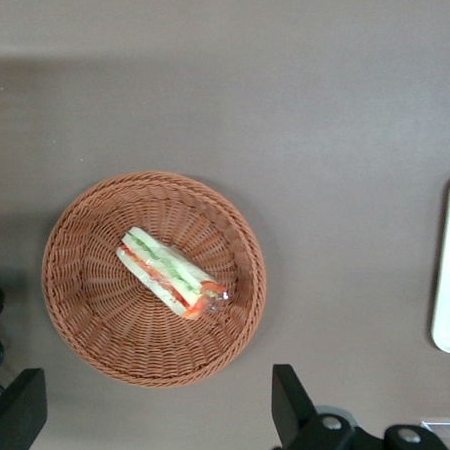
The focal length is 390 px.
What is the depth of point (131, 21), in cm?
49.8
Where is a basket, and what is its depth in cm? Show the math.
Pixel: (106, 315)
Opposite edges: (43, 279), (265, 279)
Apparent span = 265 - 43 = 222 px
True span ≈ 29.0 cm
Distance from the camera = focal length * true span / apparent span = 390 * 29.0 / 222 = 50.9 cm
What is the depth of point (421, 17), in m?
0.487
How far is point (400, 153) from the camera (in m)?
0.519
